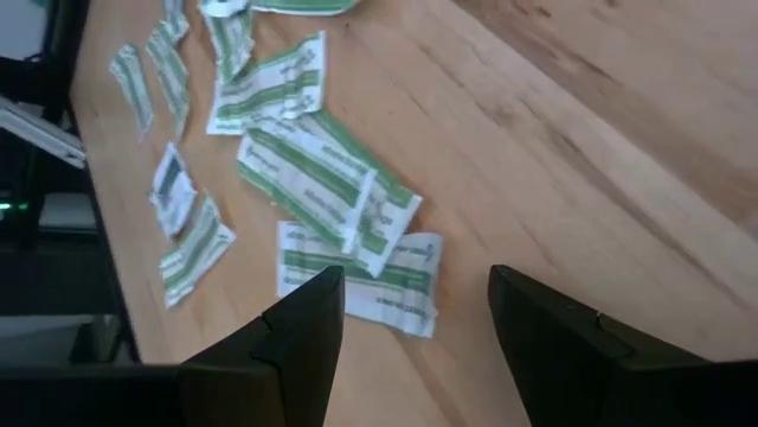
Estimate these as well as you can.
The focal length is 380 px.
After the wrist spins the camera half a turn around its viewing axis, where would the green-striped bandage sachet @ (124,67) be relative to the green-and-white strip sachet @ (277,88): left or right?
(A) right
(B) left
Answer: (A) right
Assuming they are the same real size, which would fill less of this camera's frame, the green-and-white strip sachet @ (277,88) or the green-striped bandage sachet @ (124,67)?
(A) the green-striped bandage sachet
(B) the green-and-white strip sachet
Answer: (A) the green-striped bandage sachet
If I tell someone to run a cable straight from the camera to one object, which needs less cable, the green-striped bandage sachet @ (124,67) or the green-and-white strip sachet @ (277,88)?
(A) the green-and-white strip sachet
(B) the green-striped bandage sachet
Answer: (A) the green-and-white strip sachet
If x increases rightward in the image, is the image x of the green-striped bandage sachet @ (124,67) minus the image x of the green-and-white strip sachet @ (277,88) negative or positive?
(A) negative
(B) positive
Answer: (A) negative
